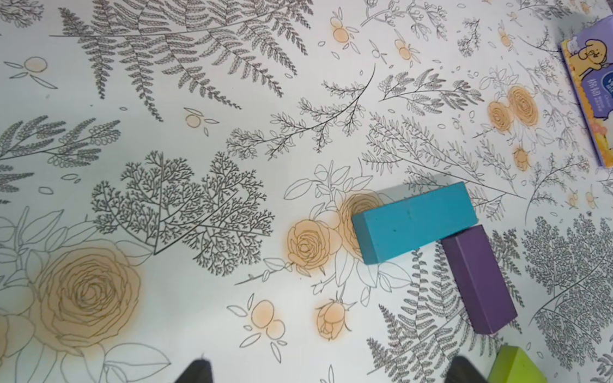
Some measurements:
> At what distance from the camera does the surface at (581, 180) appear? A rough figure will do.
34 centimeters
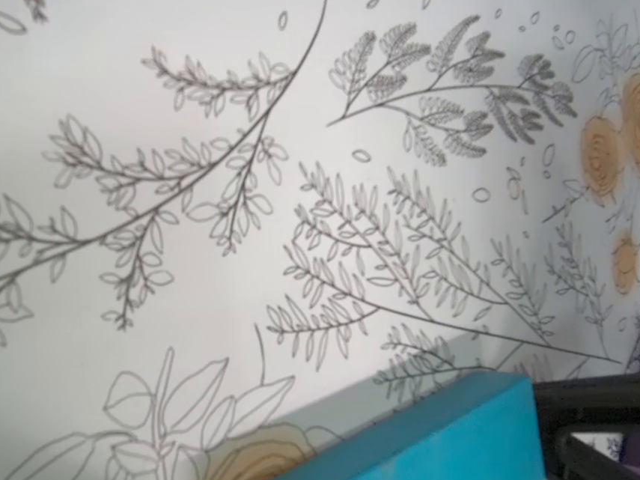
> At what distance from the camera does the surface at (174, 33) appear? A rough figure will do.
10 centimeters
